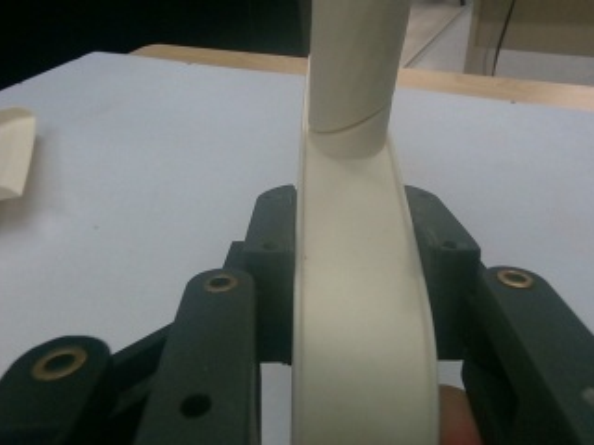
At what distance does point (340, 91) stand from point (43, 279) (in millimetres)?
248

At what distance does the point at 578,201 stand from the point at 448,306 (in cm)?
23.1

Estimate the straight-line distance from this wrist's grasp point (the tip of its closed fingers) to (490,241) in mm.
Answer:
159

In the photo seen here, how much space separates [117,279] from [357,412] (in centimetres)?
22.4

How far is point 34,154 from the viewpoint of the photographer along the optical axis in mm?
394

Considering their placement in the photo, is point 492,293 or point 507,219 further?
point 507,219

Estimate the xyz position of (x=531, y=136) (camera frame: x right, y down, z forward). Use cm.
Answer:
(18.9, -7.0, 31.5)

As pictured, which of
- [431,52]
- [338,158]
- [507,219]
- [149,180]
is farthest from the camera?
[431,52]

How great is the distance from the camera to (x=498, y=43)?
132.5cm

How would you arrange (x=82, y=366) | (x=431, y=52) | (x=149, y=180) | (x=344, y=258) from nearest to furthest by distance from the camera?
1. (x=82, y=366)
2. (x=344, y=258)
3. (x=149, y=180)
4. (x=431, y=52)

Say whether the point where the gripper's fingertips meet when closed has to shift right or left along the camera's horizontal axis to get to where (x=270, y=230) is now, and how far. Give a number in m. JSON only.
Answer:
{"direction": "left", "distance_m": 0.020}

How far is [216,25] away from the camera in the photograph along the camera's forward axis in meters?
1.31

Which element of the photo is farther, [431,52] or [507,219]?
[431,52]

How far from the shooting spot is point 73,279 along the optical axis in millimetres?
259

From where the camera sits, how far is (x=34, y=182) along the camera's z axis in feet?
1.17

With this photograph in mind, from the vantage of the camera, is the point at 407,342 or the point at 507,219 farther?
the point at 507,219

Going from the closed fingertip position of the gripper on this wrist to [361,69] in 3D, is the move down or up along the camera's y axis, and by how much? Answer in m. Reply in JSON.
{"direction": "up", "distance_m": 0.041}

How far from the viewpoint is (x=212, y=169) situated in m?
0.34

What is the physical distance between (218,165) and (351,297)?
0.28 meters

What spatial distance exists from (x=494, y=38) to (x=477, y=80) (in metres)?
1.10

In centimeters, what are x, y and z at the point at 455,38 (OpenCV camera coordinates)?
(97.4, -113.2, 241.7)

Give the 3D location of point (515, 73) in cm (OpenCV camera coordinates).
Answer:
(109.9, -75.3, 197.1)

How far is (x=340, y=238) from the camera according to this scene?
0.278 feet

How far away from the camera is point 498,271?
74 millimetres

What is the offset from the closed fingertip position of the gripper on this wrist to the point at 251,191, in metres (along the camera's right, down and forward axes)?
(-0.048, -0.029, 0.193)

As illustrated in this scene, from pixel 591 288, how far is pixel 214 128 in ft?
1.06

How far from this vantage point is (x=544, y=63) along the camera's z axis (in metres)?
1.87
